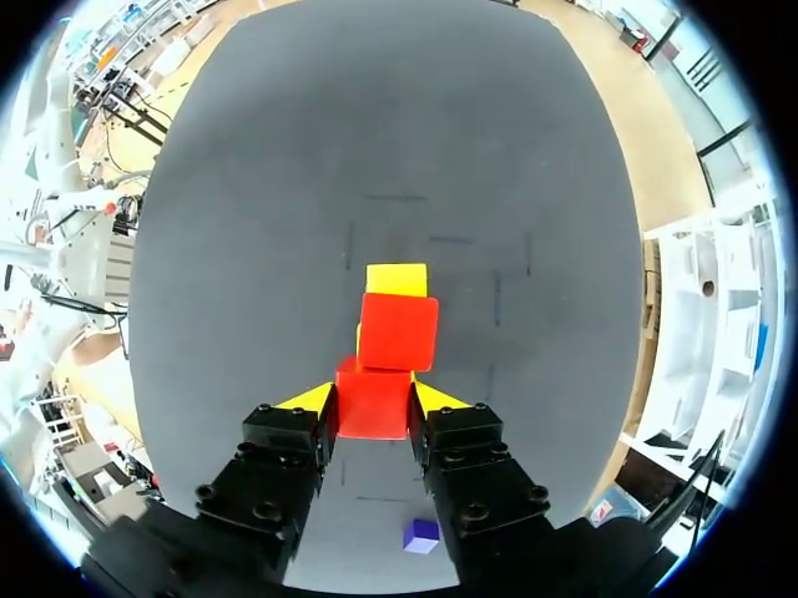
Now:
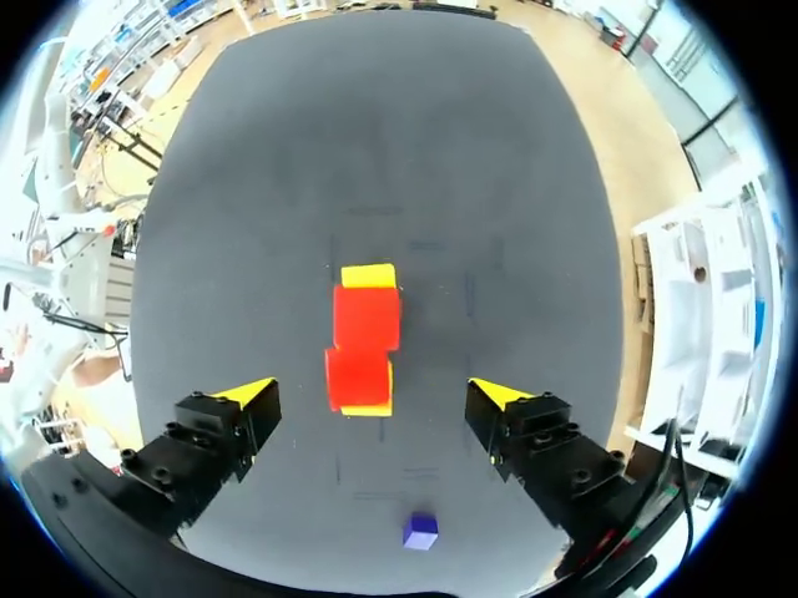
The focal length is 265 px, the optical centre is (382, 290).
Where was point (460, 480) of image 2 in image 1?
hidden
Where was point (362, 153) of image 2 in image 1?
[384, 136]
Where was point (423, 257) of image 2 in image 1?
[448, 252]
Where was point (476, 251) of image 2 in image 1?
[504, 248]
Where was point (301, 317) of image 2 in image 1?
[312, 311]
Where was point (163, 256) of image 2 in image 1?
[165, 239]
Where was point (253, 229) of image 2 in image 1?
[262, 213]
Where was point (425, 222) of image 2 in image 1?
[452, 214]
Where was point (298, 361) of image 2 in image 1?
[307, 359]
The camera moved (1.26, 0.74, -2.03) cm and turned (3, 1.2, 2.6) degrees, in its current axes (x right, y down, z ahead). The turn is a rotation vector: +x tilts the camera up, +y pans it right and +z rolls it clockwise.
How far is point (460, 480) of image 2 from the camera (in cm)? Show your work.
Same point in image 1: hidden, so can't triangulate
Estimated depth ≈ 21.6 cm
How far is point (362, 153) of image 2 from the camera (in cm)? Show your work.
Same point in image 1: (384, 136)
Lens distortion: too large to triangulate
Estimated depth ≈ 25.9 cm
